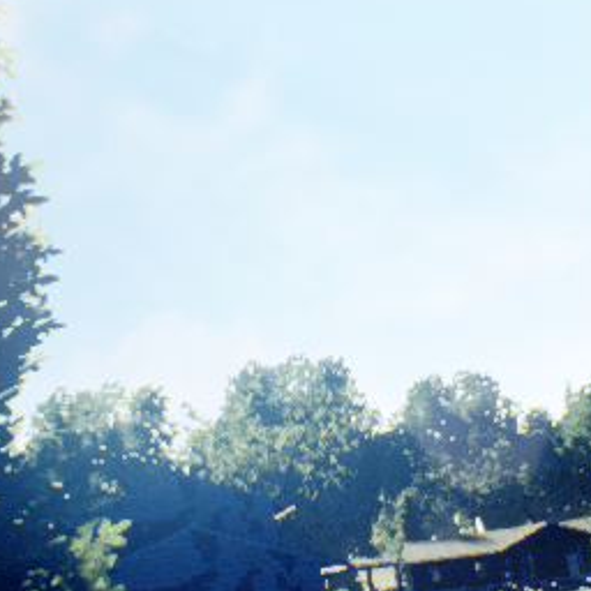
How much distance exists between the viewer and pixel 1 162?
9.91m

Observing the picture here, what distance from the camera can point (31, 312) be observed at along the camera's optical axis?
1072cm

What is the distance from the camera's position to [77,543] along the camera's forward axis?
985 centimetres

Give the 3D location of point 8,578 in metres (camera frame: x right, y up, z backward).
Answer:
(-3.73, -3.70, -9.75)

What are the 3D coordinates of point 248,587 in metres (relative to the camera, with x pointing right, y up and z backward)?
(-1.85, -11.66, -29.42)

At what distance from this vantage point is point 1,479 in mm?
9465

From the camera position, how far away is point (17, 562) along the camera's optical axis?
8976mm

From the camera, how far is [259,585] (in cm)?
2953

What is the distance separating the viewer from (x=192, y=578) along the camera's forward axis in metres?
29.2

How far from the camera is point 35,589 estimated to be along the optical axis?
9.91 m

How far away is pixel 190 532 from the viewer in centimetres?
2982
